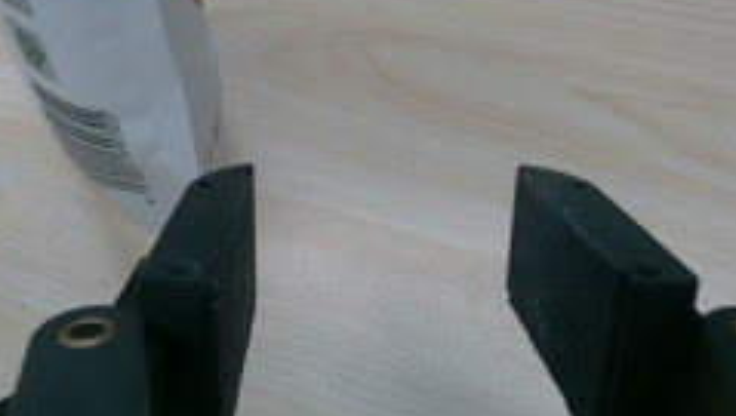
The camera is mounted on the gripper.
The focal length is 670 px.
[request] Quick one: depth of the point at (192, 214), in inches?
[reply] 3.3 in
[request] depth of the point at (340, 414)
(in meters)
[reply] 0.148 m
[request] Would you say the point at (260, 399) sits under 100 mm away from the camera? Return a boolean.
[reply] false
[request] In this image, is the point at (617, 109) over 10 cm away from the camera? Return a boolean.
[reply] true
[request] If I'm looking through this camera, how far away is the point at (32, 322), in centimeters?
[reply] 16.0 cm
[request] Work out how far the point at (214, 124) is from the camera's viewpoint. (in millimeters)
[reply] 168 mm
